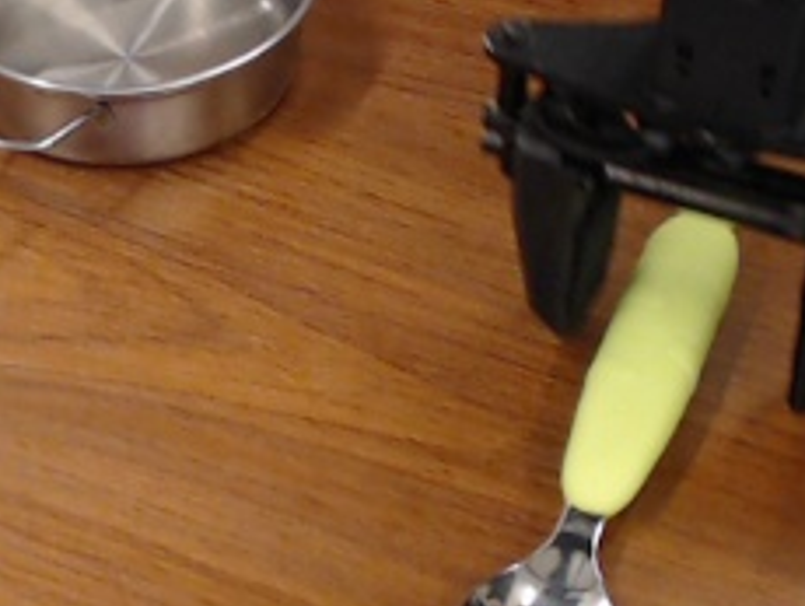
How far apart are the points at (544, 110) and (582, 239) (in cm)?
3.1
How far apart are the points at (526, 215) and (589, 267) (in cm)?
2.7
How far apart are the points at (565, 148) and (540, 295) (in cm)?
4.0
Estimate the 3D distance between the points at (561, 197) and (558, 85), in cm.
2.4
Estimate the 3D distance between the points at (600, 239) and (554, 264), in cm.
1.9
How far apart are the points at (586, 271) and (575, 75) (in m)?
0.053
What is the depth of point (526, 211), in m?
0.442
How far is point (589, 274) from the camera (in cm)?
46.4
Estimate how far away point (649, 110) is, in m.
0.415
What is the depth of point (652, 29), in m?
0.433
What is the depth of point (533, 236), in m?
0.446
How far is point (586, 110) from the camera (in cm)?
43.3
